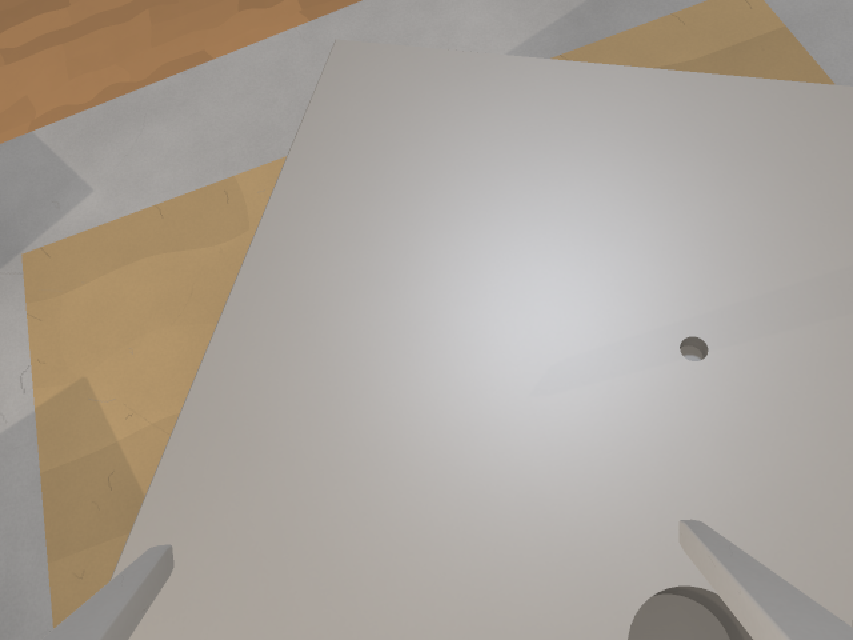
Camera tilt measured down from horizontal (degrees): 64
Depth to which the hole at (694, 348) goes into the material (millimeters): 5
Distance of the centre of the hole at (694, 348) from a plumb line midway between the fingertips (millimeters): 64
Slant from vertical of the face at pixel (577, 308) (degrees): 90
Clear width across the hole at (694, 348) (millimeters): 5
